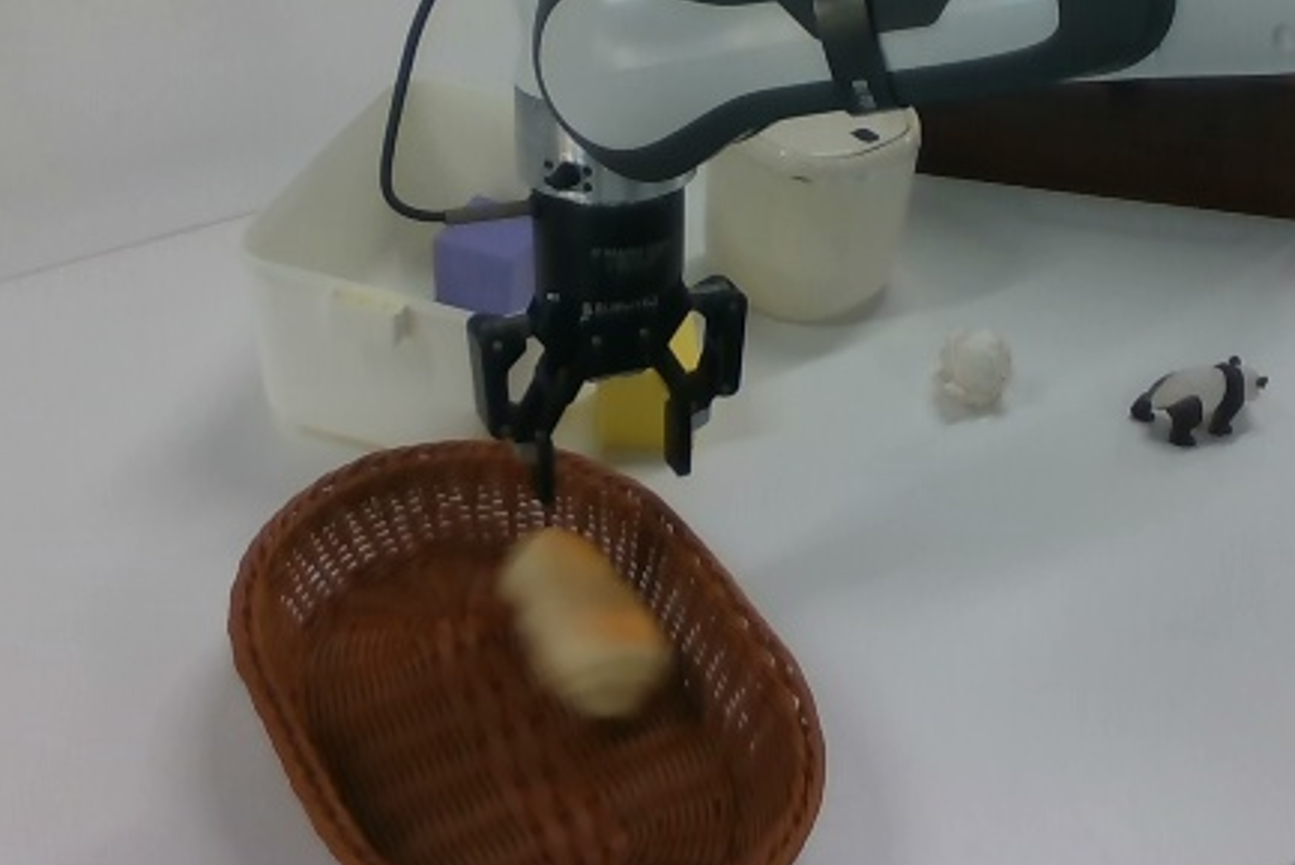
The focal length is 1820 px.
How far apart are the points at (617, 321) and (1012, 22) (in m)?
0.334
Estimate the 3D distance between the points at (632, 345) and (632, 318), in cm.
1.5
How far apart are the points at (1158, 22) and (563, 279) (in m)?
0.348
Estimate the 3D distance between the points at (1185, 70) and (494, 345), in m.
0.378
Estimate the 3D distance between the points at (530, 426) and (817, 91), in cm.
31.1
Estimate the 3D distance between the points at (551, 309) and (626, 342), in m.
0.045
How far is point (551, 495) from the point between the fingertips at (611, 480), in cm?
3.8
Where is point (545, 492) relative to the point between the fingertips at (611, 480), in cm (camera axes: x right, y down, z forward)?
-3.1, 0.2, -2.7
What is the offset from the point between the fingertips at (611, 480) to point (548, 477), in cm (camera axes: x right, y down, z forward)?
-2.9, -0.6, -3.0
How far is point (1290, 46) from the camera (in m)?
0.633
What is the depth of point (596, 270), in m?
0.861
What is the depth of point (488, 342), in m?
0.877
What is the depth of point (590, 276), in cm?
86.3
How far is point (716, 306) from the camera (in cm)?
93.0
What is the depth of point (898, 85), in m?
0.657
